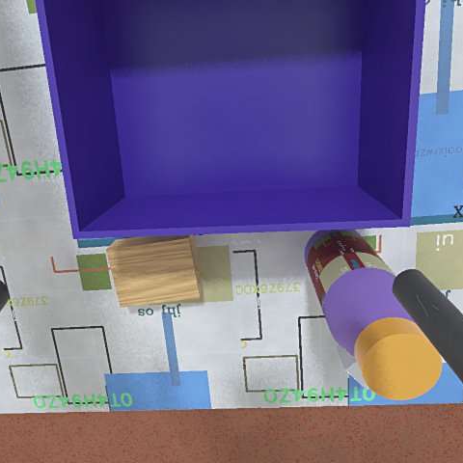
Operator: Quick one: in the hand's frame, is the bottle up or down from the tool line, and how far? A rough figure will do.
Robot: Down: 49 mm.
Operator: How far does the camera sit from the bin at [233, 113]? A rough figure will do.
Robot: 270 mm.
Operator: Looking at the fingertips, which is closer: the block at [154, 269] or the point at [11, 22]?
Robot: The block at [154, 269].
